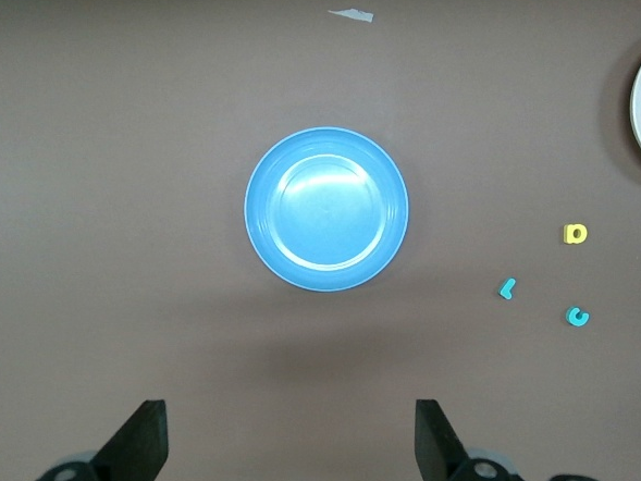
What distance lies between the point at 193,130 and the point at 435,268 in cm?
35.1

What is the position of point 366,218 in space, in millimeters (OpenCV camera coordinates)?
(57, -27, 525)

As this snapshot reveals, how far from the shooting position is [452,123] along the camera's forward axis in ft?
1.715

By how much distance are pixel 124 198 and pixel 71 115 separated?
0.122m

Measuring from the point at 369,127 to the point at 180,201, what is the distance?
25.5cm

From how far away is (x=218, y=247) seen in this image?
1.767 ft

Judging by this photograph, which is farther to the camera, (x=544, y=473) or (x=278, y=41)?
(x=544, y=473)

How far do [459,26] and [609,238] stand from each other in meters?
0.325

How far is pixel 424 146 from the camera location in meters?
0.526

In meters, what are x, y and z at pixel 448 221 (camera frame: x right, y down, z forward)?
(0.162, -0.024, 0.532)

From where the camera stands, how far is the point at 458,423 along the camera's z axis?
0.550 metres

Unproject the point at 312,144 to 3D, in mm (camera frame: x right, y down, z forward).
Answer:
(-9, -117, 516)

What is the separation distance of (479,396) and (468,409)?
0.074 ft

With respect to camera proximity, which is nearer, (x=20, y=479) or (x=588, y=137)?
(x=588, y=137)

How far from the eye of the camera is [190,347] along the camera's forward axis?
0.548m

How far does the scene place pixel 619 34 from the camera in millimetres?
512

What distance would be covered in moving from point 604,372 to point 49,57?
0.813 m

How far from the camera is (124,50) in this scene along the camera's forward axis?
0.521 metres

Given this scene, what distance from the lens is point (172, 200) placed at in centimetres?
53.5

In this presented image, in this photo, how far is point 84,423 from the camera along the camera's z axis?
0.558 m
